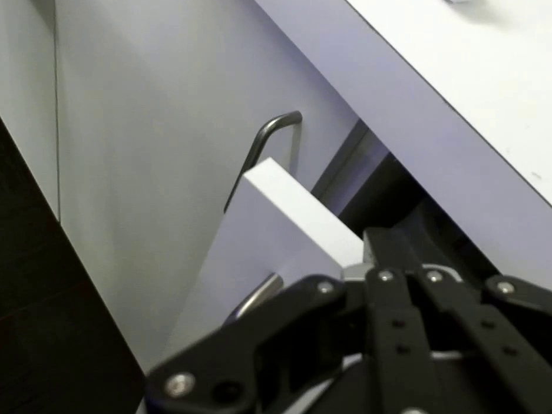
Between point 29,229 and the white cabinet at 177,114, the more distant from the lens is point 29,229.
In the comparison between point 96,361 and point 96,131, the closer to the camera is point 96,131.
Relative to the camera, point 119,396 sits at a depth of 0.90 meters.
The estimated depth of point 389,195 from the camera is 0.27 meters.
